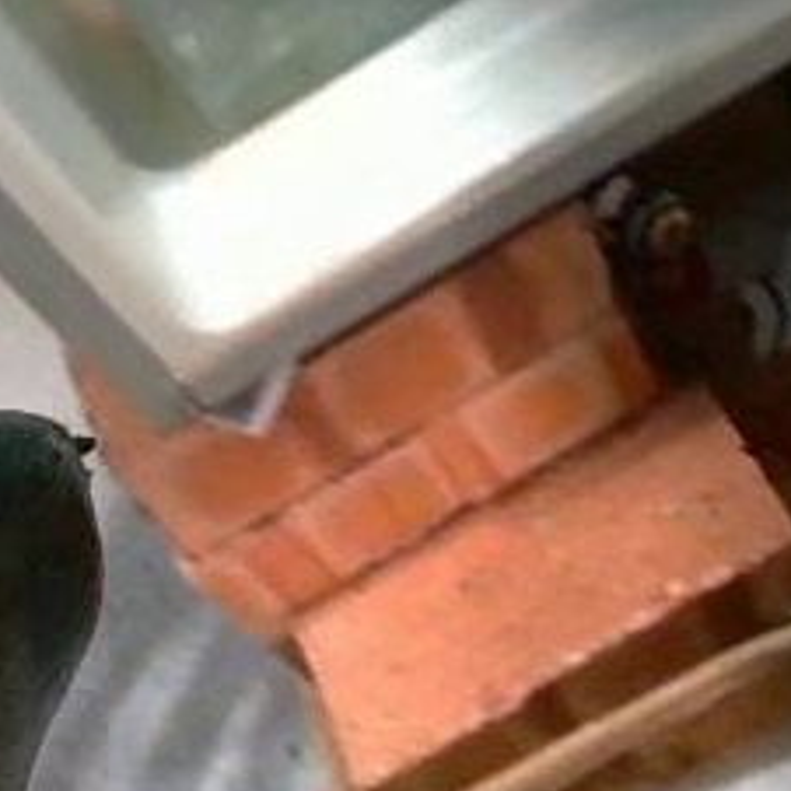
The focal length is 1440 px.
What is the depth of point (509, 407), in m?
0.56
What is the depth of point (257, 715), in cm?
66.5
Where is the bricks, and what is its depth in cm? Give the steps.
Position in the image: (533, 582)
Edge pixels: (330, 743), (771, 483)
Apparent span = sqrt((771 - 330)^2 + (743 - 483)^2) = 512 px
Real span ≈ 19.9 cm
Distance = focal length * real span / apparent span = 1440 * 19.9 / 512 = 56.0 cm
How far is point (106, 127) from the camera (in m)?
0.48
